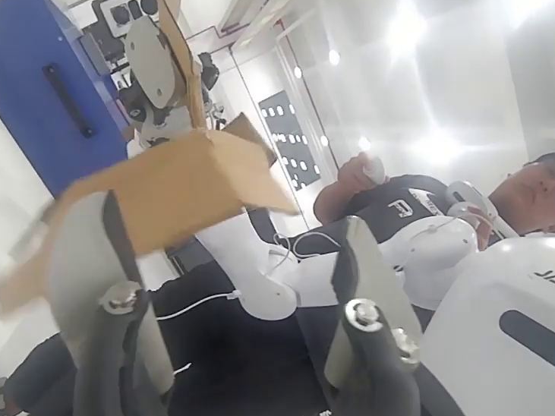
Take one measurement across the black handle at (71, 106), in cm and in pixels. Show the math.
Actual size ≈ 13.9 cm
Endpoints: (47, 65), (90, 138)
Size in pixels = √((90 - 47)² + (138 - 65)²) = 85 px
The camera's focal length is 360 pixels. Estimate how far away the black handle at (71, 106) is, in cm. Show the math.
Depth = focal length · actual size / size in pixels = 360 · 13.9 / 85 = 58.9 cm
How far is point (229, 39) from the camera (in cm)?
754.4
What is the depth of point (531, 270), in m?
0.338
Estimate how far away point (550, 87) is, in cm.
422.0
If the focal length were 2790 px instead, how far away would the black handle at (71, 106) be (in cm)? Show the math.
Depth = focal length · actual size / size in pixels = 2790 · 13.9 / 85 = 456.2 cm
